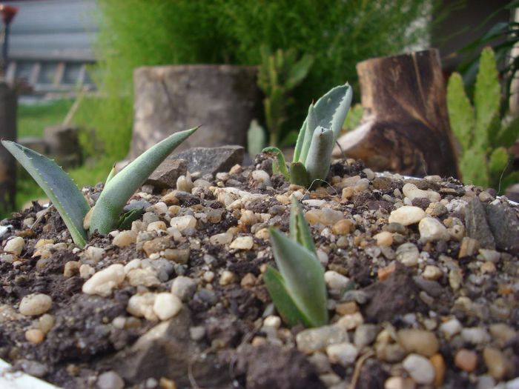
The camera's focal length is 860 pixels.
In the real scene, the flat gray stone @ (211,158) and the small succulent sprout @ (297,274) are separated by 0.227 metres, point to point.
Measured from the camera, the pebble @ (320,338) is 0.337 metres away.
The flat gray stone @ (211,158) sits 0.554 metres from the camera.
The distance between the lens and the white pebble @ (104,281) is 0.374 metres.
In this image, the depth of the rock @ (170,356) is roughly 0.339 metres.
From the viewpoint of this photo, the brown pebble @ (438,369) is 0.322 metres away.
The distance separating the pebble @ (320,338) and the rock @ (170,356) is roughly 0.060 metres.
